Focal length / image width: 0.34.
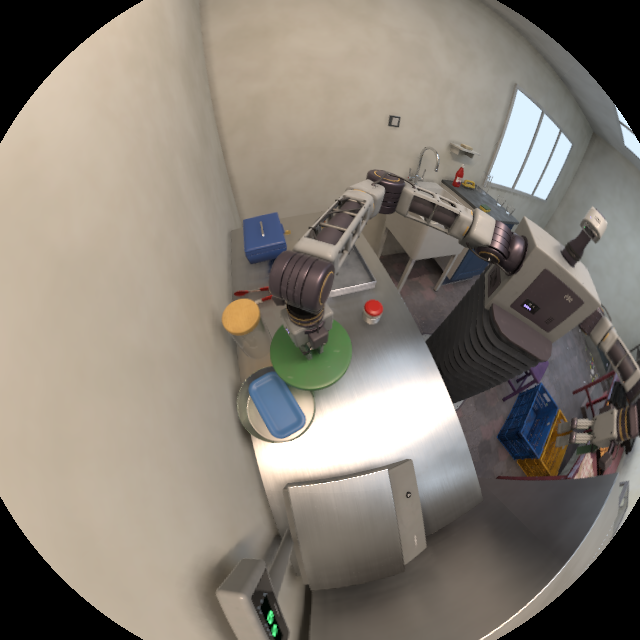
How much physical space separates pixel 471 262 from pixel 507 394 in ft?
4.060

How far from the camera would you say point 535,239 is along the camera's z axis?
0.349 meters

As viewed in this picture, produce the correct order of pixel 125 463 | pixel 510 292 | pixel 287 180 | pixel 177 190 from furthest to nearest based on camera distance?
pixel 287 180, pixel 510 292, pixel 177 190, pixel 125 463

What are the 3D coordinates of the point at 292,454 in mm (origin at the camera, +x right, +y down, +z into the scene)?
(-73, 357, 507)

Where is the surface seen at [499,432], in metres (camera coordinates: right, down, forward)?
(1.469, 0.921, 1.209)

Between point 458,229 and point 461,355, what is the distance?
18.74 inches

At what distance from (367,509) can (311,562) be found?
192 millimetres

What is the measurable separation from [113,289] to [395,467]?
2.032 ft

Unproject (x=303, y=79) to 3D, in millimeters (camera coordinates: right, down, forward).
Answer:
(-89, -1297, 671)

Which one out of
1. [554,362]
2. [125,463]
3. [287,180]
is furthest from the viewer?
[554,362]

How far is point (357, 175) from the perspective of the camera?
1322 mm

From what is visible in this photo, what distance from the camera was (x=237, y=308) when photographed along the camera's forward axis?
0.526 m

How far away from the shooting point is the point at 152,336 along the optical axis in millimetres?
236

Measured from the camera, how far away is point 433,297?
6.178 ft

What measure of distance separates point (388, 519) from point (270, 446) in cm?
35.7

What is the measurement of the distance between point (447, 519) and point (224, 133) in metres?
1.926

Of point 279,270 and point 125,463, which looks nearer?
point 125,463

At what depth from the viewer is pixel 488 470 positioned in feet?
3.503

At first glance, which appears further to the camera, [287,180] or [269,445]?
[287,180]

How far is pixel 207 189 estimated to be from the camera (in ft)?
2.008

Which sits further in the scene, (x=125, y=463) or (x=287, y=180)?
(x=287, y=180)

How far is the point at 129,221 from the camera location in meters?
0.198

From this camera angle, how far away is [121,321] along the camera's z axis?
0.176 meters
